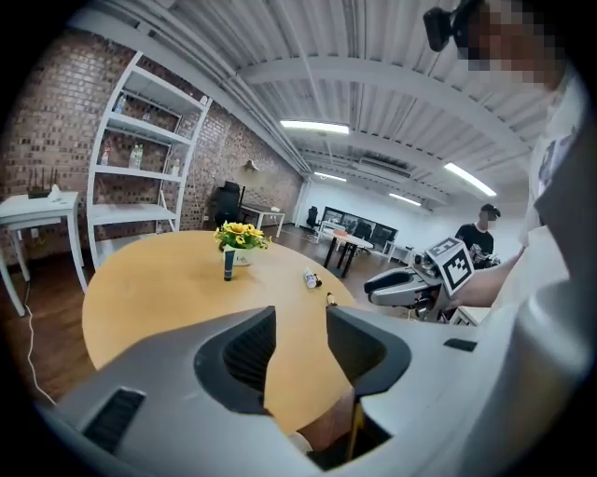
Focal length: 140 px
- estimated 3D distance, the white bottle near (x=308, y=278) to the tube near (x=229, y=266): 32 cm
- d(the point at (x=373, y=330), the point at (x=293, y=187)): 582 cm
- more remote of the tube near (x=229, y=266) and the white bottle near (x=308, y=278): the white bottle
